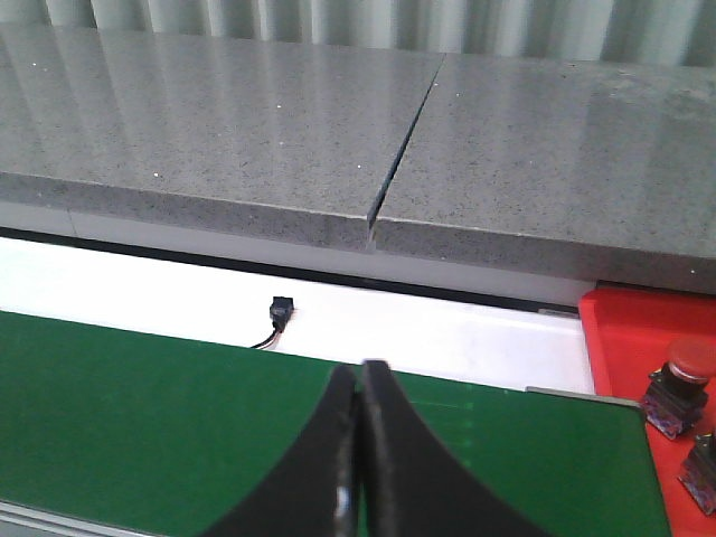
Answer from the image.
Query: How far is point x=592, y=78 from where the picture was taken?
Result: around 88.4 cm
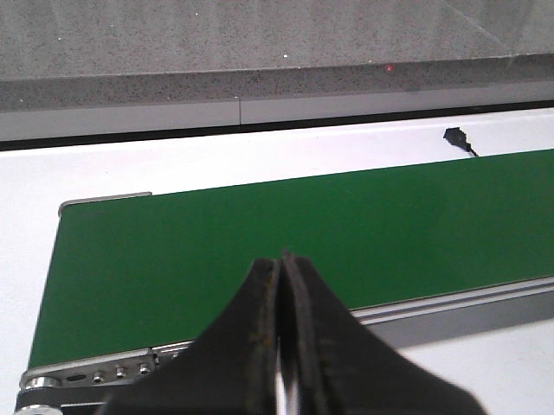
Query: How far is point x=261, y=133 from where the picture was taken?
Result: around 58.8 cm
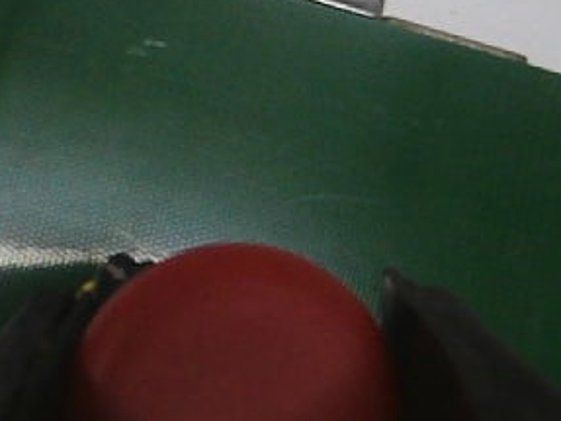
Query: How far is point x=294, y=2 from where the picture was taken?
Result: around 19.0 cm
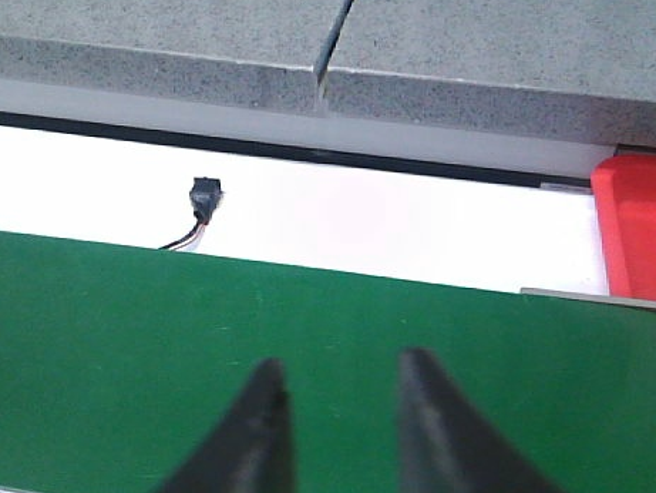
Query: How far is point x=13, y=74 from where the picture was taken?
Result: around 56.0 cm
